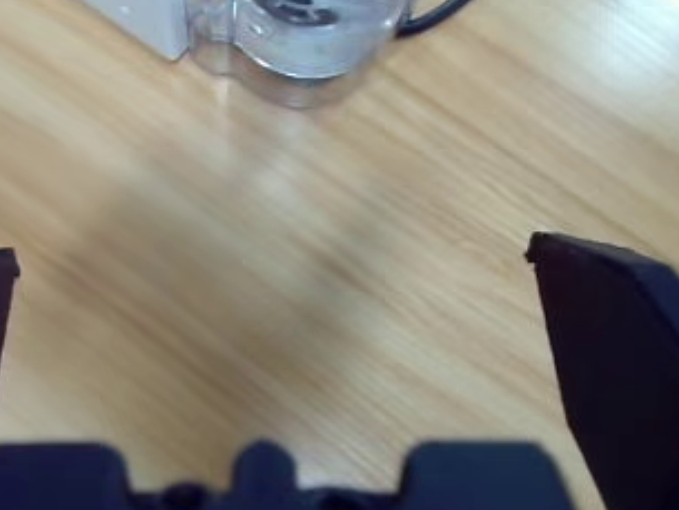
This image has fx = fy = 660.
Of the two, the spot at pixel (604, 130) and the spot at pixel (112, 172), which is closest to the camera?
spot at pixel (112, 172)
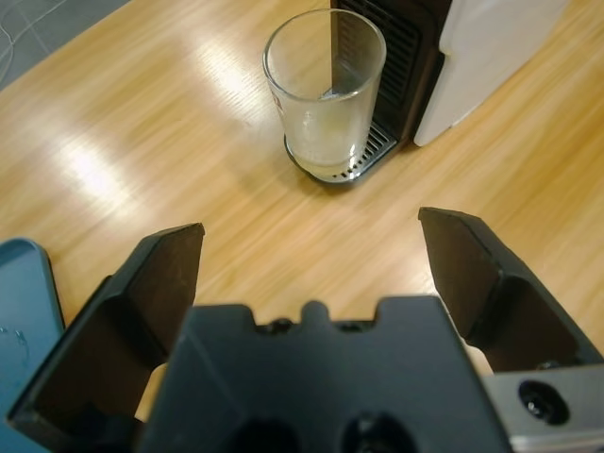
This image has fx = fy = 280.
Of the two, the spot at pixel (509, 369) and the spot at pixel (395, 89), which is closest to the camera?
spot at pixel (509, 369)
